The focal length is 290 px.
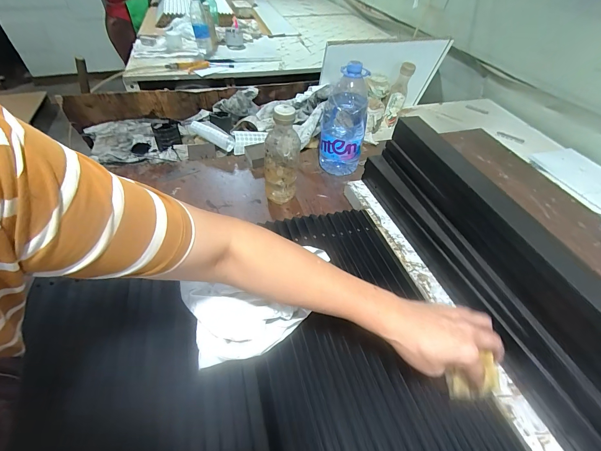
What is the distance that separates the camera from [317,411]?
34.7 cm

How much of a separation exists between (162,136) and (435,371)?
2.560 feet

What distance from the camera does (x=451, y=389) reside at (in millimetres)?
355

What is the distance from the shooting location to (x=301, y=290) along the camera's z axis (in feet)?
1.041

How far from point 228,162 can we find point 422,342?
2.053 feet

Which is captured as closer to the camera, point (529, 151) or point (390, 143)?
point (390, 143)

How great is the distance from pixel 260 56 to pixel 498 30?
35.58 inches

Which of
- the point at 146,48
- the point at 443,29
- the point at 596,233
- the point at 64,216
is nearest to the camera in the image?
the point at 64,216

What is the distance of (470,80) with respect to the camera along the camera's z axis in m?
1.167

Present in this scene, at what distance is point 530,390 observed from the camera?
1.179ft

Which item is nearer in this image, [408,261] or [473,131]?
[408,261]

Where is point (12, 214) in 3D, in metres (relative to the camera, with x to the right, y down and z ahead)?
(-0.165, -0.006, 0.166)

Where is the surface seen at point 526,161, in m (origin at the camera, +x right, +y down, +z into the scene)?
(0.642, -0.181, 0.827)

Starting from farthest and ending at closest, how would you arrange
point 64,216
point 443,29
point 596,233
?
point 443,29 → point 596,233 → point 64,216

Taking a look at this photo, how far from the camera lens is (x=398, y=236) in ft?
1.810

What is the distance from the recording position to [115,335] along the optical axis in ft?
1.330

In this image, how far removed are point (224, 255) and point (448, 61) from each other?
4.524 ft

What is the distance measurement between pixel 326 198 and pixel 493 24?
93.0cm

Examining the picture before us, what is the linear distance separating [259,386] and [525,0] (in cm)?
131.4

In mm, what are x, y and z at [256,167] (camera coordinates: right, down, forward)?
(-113, -148, 745)

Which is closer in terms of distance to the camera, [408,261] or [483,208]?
[483,208]

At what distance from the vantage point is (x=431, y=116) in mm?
998

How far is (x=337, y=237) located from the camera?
54.2 cm
